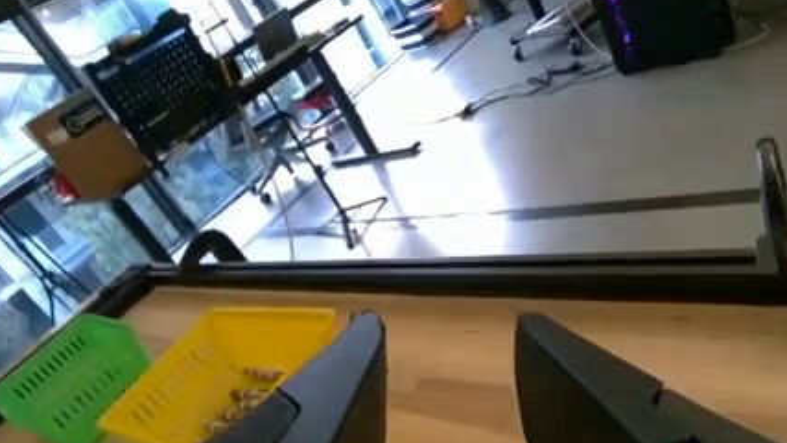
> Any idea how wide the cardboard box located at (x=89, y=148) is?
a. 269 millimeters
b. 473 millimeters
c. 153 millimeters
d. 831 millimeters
a
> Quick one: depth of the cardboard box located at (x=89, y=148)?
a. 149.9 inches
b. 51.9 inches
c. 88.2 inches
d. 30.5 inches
c
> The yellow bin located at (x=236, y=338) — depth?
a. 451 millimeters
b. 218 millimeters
a
